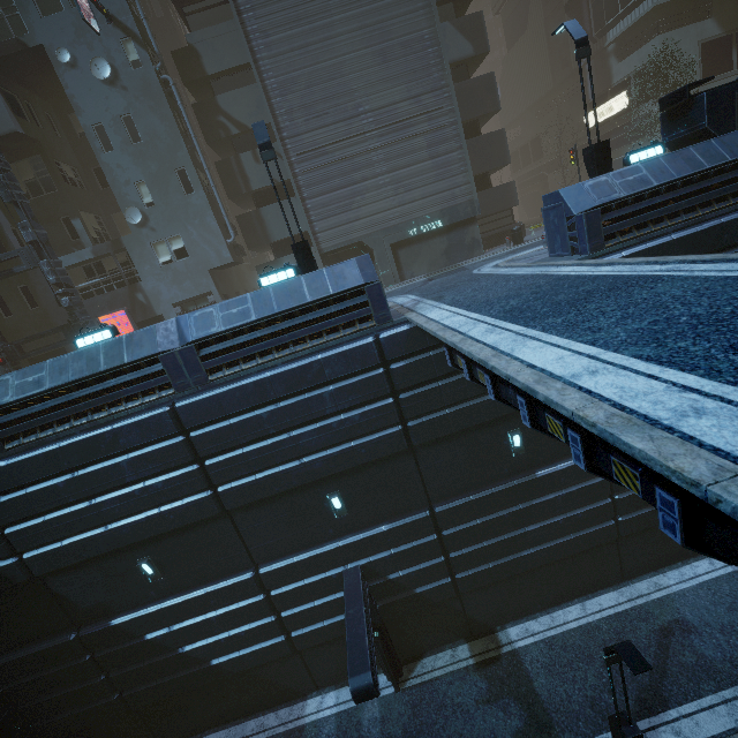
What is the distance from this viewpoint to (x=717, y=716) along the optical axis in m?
9.83

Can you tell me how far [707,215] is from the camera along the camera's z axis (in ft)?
35.3

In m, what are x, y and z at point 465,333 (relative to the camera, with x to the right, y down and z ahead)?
(1.85, -0.68, 7.09)

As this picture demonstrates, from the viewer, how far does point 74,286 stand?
19453mm

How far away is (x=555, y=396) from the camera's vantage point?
12.2 feet

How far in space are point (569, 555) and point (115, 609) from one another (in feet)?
49.8

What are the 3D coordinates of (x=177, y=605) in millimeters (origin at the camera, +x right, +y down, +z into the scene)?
(-6118, 7551, 11758)

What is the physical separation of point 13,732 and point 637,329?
66.5 feet

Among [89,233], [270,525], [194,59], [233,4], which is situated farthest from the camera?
[89,233]

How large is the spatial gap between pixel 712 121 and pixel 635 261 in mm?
9268

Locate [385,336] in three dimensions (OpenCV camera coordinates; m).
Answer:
(0.46, -0.91, 10.25)

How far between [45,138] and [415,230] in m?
21.2

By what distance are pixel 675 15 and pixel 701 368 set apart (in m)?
41.5

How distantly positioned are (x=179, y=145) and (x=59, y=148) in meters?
8.37

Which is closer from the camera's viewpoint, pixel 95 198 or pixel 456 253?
pixel 456 253

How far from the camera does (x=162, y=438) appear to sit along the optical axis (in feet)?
34.1

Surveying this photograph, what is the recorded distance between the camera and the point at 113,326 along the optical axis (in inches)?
450

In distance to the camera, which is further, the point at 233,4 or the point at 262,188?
the point at 262,188

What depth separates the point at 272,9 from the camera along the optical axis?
17141 mm

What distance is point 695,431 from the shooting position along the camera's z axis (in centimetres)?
270

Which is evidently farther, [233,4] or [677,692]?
[233,4]

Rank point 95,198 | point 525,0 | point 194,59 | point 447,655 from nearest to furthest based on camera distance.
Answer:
1. point 447,655
2. point 194,59
3. point 95,198
4. point 525,0

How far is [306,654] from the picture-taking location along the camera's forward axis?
42.9 ft
